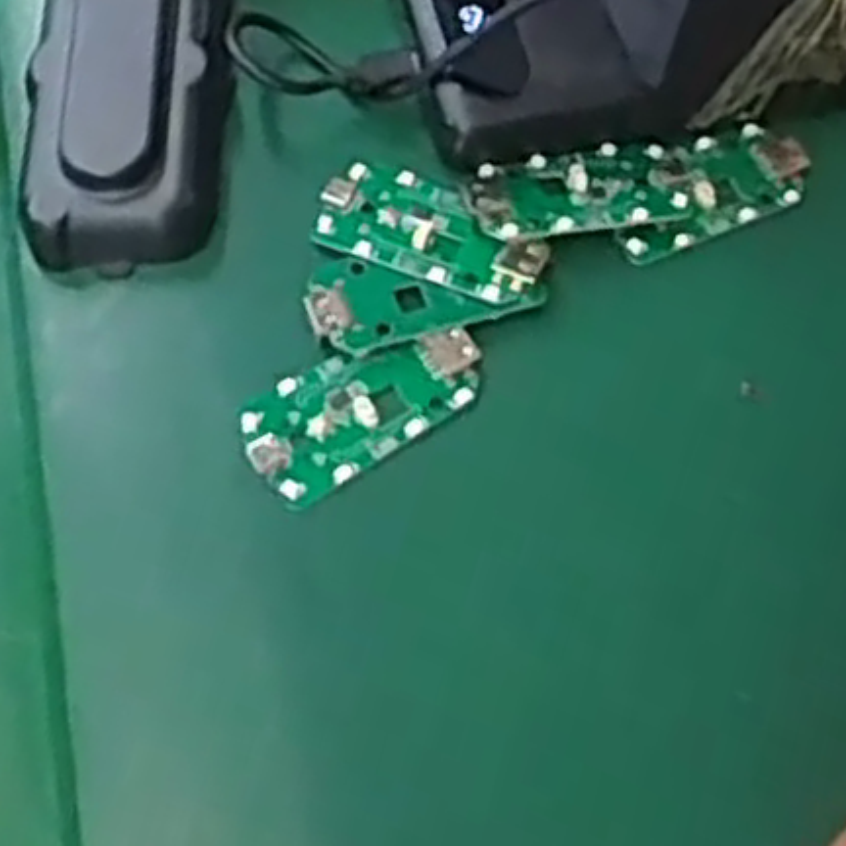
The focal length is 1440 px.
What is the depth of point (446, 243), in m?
0.395
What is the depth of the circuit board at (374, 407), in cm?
37.5
